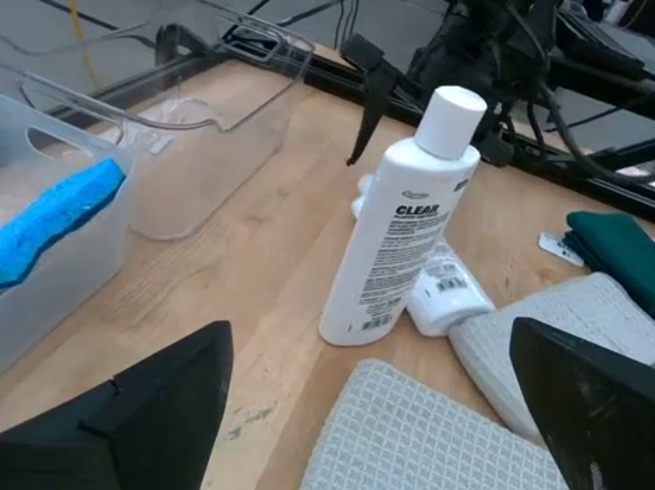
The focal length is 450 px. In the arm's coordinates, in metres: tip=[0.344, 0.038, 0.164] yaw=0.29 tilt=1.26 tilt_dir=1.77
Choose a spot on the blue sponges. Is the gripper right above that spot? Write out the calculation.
Blue sponges: pixel (22, 242)
Where the gripper would land: below the image
Gap right in the image ≈ -0.146 m
Gap up in the image ≈ 0.109 m
Image right, in the arm's axes = (cos(yaw), sin(yaw)) = (cos(0.29), sin(0.29)) = (0.958, 0.286)
Image up, in the arm's axes = (-sin(yaw), cos(yaw)) = (-0.286, 0.958)
Move = gap right × image right + gap up × image up = -0.146 × (0.958, 0.286) + 0.109 × (-0.286, 0.958) = (-0.171, 0.063) m
Goal = tip + move = (0.344, 0.038) + (-0.171, 0.063) = (0.173, 0.101) m
Distance to move = √((-0.171)² + 0.063²) = 0.182 m
Lined up (within 0.02 m)? 0.182 ≥ 0.02, so no
